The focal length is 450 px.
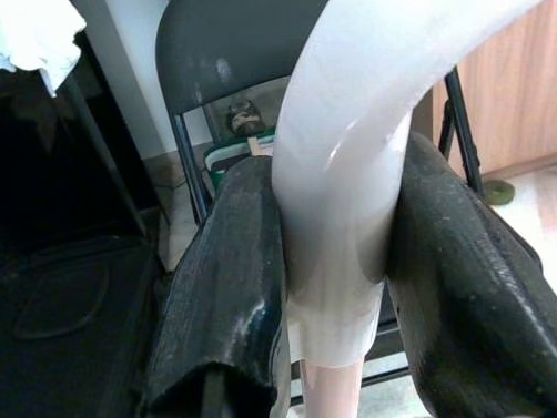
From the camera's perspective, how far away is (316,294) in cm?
8.6

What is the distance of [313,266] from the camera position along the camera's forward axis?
7.9 centimetres

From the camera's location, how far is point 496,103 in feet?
3.347

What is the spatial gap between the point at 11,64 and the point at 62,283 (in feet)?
1.436

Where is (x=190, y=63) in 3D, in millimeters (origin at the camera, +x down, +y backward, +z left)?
(-204, -623, 122)

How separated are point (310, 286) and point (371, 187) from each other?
26 millimetres

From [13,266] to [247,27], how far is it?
0.739 metres

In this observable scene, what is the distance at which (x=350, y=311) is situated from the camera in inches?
3.62

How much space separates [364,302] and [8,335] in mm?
952

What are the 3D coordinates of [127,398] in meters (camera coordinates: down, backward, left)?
(0.305, -0.747, 0.243)

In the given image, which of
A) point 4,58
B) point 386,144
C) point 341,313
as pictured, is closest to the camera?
point 386,144

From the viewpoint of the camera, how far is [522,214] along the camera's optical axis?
1.117 metres

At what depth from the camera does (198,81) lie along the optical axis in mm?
627

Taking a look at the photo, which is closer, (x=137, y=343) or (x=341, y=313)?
(x=341, y=313)

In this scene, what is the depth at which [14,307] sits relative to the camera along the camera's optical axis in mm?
899

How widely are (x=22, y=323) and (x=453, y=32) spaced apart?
978 mm

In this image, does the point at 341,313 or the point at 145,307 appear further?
the point at 145,307

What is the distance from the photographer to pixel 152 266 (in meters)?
0.910

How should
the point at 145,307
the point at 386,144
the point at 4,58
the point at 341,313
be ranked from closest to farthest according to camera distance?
the point at 386,144, the point at 341,313, the point at 4,58, the point at 145,307

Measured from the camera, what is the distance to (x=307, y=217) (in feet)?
0.230

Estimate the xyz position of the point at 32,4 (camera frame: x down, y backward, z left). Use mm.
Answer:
(-321, -694, 386)

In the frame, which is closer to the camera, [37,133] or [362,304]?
[362,304]
